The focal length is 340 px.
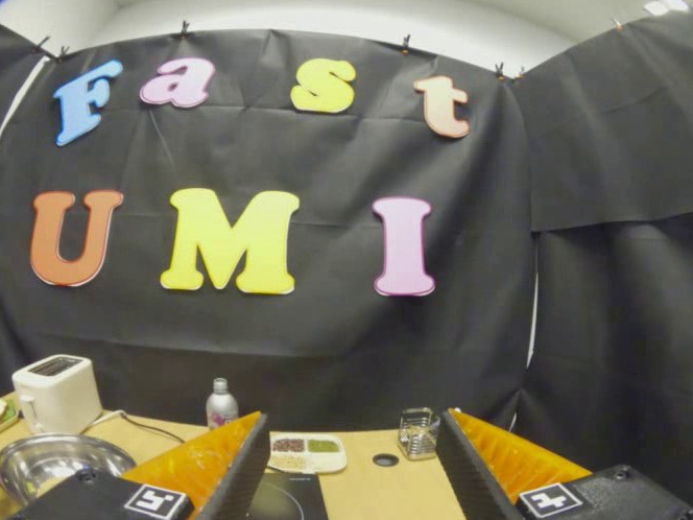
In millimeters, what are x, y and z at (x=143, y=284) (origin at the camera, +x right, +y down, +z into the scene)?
(-546, 63, 778)

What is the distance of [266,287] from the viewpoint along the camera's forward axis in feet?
2.843

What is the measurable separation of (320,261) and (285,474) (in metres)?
0.605

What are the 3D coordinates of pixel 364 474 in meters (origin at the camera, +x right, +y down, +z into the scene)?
(0.035, 0.458, 0.509)

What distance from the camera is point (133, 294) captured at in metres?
0.765

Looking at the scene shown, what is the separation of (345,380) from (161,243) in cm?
66.1

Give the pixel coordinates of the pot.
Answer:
(58, 464)

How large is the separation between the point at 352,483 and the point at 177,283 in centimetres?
69.7

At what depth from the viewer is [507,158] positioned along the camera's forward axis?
1.042 meters

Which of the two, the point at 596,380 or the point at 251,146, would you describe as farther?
the point at 251,146

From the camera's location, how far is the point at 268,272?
2.872ft

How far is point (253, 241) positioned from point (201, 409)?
21.73 inches

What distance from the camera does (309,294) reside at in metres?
0.876

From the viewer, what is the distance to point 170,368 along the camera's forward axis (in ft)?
2.519

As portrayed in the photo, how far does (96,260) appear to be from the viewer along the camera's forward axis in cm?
75.2

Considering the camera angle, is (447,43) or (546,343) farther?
(447,43)

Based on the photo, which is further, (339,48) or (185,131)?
(339,48)

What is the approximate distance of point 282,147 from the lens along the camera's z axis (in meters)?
0.938
